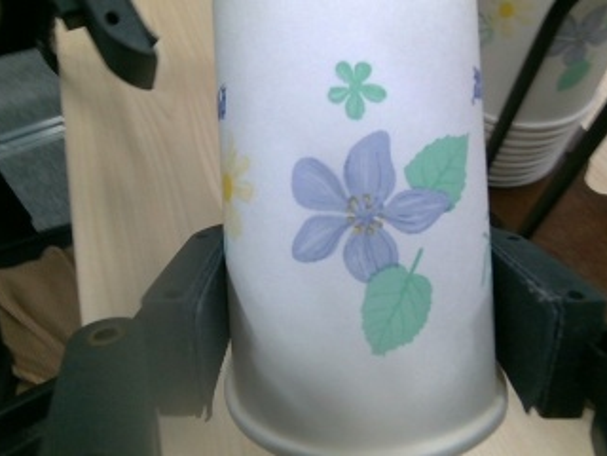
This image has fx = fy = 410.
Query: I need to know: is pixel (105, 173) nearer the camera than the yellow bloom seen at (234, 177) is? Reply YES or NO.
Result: NO
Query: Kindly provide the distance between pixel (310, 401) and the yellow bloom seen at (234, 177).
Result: About 3.7 cm apart.
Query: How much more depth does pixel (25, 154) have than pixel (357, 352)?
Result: By about 112.5 cm.
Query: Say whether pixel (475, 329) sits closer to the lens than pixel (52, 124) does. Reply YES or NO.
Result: YES
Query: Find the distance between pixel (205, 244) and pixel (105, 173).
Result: The distance is about 20.5 cm.
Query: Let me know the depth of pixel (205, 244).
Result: About 8.2 cm.
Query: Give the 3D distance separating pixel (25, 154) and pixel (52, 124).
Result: approx 12.2 cm
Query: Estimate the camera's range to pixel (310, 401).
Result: About 6.3 cm from the camera.
